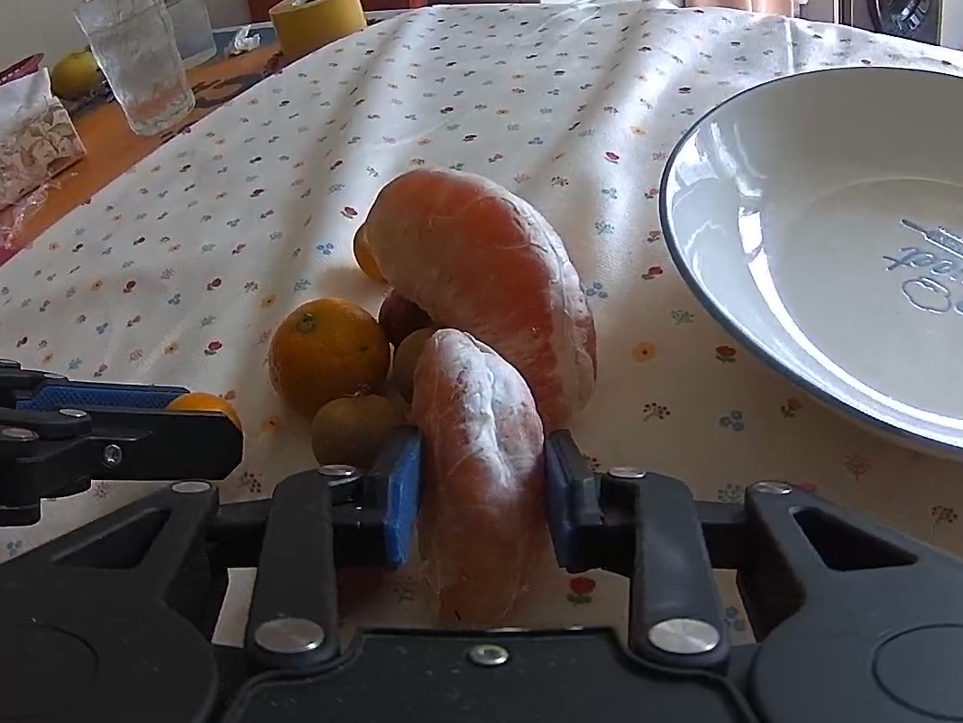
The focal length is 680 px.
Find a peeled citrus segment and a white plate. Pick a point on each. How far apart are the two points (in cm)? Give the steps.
Peeled citrus segment: at (465, 248), depth: about 18.6 cm
White plate: at (941, 252), depth: about 20.1 cm
Gap across the image: about 16.8 cm
Depth gap = 20.1 - 18.6 = 1.5 cm
Total distance = sqrt(gap across the image^2 + depth gap^2) = sqrt(16.8^2 + 1.5^2) = 16.9 cm
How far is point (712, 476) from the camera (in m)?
0.165
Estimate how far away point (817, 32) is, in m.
0.382
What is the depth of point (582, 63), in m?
0.401
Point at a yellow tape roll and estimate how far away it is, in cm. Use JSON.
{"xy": [310, 20], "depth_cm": 51.9}
